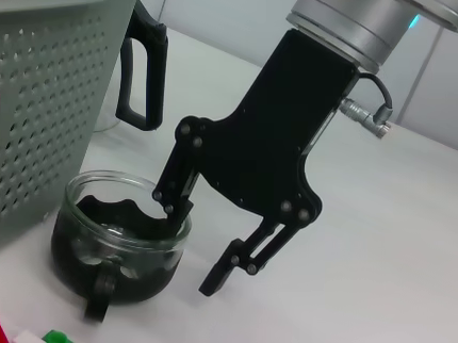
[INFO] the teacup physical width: 0.072 m
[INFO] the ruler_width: Ruler not found
